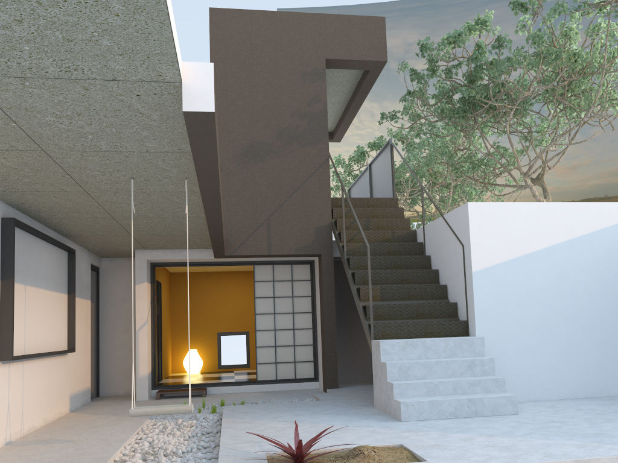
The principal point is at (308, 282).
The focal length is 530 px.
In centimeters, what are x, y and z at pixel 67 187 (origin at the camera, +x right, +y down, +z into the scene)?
(-201, -78, 444)

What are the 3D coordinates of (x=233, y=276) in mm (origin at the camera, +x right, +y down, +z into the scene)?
(-1583, -113, 11137)

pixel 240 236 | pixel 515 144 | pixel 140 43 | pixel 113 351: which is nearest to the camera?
pixel 140 43

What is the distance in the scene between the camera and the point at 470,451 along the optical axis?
3668 millimetres

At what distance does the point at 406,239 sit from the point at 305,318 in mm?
2111

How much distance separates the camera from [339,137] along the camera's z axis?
11625mm

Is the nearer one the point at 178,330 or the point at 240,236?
the point at 240,236

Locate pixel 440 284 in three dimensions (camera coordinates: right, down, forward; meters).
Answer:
(1.69, 0.03, 6.84)

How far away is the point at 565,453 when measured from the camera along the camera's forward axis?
3.54m

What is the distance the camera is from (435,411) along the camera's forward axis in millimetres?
4955

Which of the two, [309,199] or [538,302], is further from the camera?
[309,199]

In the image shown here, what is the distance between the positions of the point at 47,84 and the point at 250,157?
5.35m

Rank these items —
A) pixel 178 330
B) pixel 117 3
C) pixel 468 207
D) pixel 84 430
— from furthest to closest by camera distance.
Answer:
pixel 178 330
pixel 468 207
pixel 84 430
pixel 117 3

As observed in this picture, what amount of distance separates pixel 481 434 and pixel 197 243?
15.4ft

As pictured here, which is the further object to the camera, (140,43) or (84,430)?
(84,430)

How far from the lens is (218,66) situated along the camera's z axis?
312 inches

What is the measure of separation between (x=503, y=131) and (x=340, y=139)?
11.5 ft

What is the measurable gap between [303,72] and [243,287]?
4677 millimetres

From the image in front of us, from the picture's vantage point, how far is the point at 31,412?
5407mm

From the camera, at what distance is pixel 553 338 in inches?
237

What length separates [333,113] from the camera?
10.7 metres

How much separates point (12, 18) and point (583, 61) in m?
7.38

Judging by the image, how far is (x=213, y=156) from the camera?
3334 millimetres
